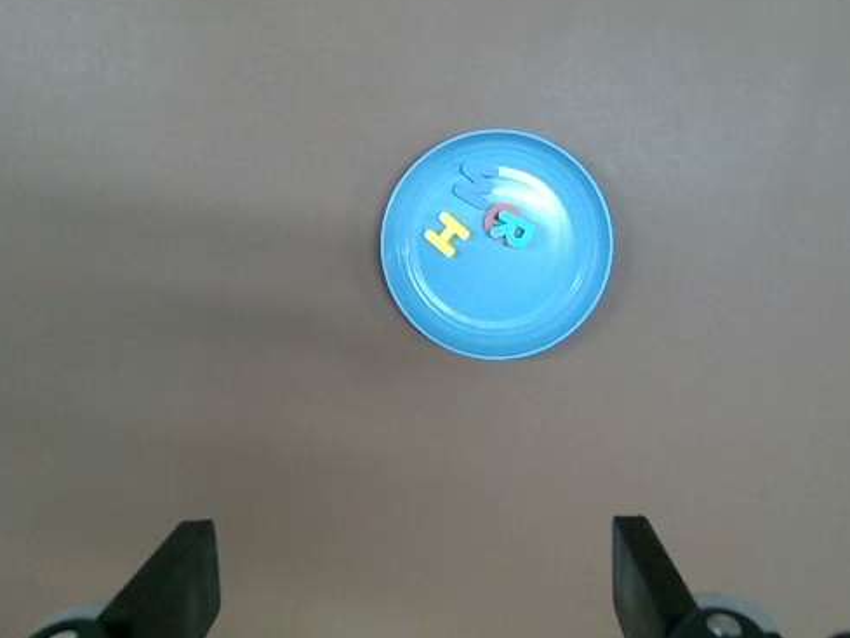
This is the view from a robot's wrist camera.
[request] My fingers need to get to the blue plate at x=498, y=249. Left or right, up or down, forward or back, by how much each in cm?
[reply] right: 4.7, up: 3.9 and forward: 43.4
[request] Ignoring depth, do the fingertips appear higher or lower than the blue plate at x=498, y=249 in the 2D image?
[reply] lower
